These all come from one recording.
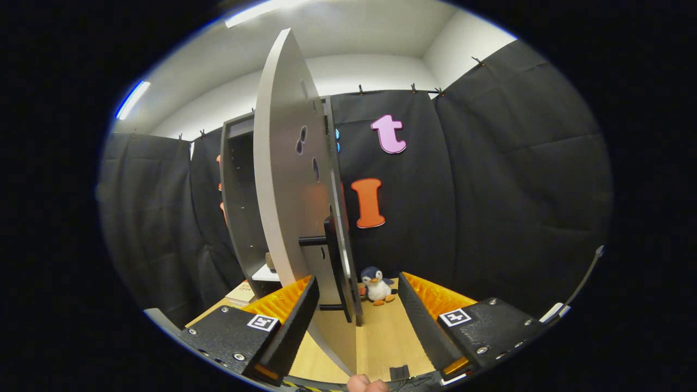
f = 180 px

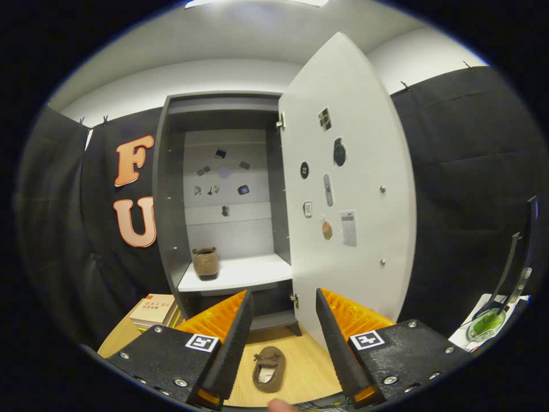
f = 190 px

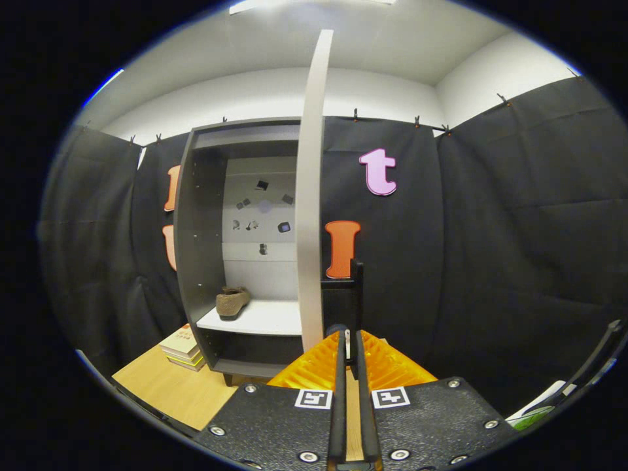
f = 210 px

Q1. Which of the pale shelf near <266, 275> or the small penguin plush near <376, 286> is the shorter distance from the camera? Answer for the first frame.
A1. the pale shelf

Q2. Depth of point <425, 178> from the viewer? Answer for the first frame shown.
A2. approx. 92.9 centimeters

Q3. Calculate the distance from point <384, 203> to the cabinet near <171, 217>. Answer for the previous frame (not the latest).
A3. approx. 51.1 centimeters

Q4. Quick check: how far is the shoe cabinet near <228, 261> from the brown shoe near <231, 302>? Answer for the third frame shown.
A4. approx. 24.2 centimeters

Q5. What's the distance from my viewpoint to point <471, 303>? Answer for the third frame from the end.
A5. approx. 7.5 centimeters

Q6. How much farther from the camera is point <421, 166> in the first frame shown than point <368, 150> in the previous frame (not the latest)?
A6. 71.9 centimeters

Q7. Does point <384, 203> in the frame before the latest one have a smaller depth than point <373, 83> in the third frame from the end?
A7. yes

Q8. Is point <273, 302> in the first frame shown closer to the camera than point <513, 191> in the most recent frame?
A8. yes

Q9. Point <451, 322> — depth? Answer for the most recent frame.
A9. approx. 84.7 centimeters

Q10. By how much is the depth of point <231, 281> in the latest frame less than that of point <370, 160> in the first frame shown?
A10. 22.2 centimeters

